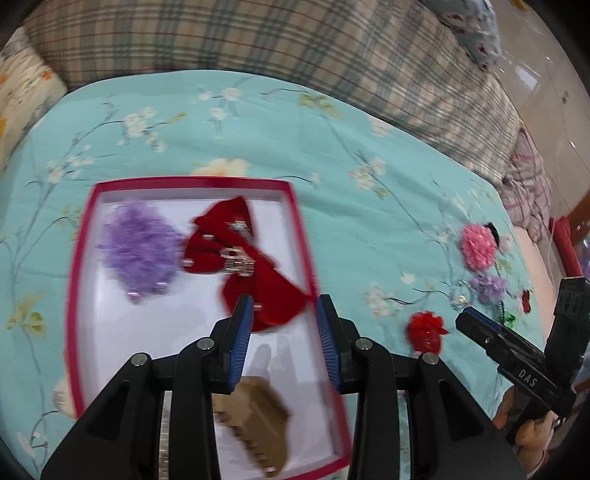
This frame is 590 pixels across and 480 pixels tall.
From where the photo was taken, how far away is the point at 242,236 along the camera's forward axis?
196 mm

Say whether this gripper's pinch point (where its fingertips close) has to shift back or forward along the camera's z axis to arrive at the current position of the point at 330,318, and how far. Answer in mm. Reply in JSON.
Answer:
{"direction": "back", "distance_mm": 34}

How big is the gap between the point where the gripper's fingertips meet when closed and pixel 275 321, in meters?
0.050

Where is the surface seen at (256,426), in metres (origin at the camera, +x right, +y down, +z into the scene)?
(-0.019, 0.128, 0.119)

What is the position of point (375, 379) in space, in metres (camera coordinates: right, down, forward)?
(0.029, 0.043, 0.058)

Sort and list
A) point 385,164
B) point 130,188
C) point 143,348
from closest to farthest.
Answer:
point 143,348 < point 130,188 < point 385,164

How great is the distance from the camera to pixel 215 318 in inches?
6.93

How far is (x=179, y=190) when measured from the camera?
20.8cm

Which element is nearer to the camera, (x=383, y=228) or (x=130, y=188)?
(x=130, y=188)

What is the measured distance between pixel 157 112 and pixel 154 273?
21.7cm

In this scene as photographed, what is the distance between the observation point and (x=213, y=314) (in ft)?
0.582

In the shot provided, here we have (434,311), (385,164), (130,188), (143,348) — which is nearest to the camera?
(143,348)

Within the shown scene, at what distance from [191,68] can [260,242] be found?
1.036ft

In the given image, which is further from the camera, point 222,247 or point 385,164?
point 385,164

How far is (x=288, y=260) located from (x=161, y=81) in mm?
325

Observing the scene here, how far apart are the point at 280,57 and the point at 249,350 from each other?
39.7 cm

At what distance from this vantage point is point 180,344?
15.6cm

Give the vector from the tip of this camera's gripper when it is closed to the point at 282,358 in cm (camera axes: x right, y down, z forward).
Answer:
(-0.1, 6.4, 4.6)

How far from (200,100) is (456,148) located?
2.082ft

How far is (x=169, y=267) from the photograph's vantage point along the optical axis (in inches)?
6.49

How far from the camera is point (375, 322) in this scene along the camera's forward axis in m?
0.224

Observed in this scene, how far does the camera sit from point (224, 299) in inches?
7.19

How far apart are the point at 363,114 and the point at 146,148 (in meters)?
0.359

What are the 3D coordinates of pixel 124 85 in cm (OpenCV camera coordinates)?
(-24.9, -24.4, 22.4)

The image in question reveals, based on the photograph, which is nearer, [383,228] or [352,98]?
[383,228]

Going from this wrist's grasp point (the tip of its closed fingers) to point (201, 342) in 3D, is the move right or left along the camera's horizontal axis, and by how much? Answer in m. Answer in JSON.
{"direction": "left", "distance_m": 0.031}

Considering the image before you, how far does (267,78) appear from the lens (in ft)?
0.957
